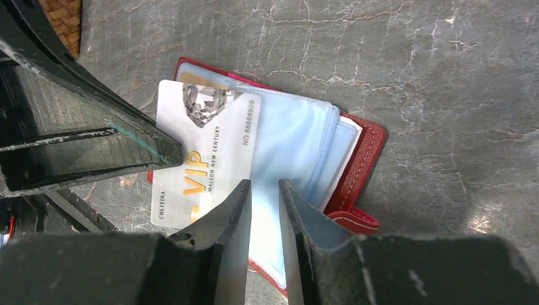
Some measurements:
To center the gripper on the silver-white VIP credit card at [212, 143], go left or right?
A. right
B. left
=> B
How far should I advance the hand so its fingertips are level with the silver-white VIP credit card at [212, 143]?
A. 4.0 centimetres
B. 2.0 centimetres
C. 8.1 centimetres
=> B
